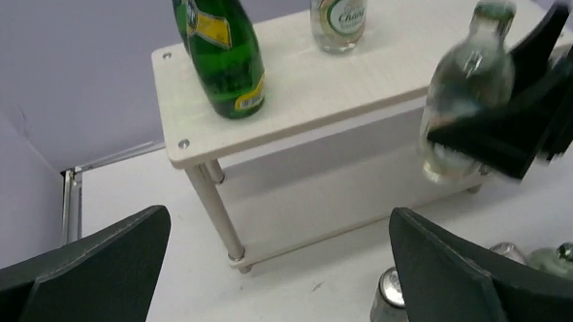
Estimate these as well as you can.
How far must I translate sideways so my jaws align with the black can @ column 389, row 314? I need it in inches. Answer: Right by 5.3 inches
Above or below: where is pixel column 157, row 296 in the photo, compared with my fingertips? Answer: Below
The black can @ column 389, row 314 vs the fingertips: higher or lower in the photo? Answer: Lower
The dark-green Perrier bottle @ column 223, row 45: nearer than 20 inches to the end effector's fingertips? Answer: Yes
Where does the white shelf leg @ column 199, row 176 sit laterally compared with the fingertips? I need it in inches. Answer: Left by 4.1 inches
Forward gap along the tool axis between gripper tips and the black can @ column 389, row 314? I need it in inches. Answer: 3.6 inches
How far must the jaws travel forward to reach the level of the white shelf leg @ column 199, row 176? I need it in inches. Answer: 7.3 inches
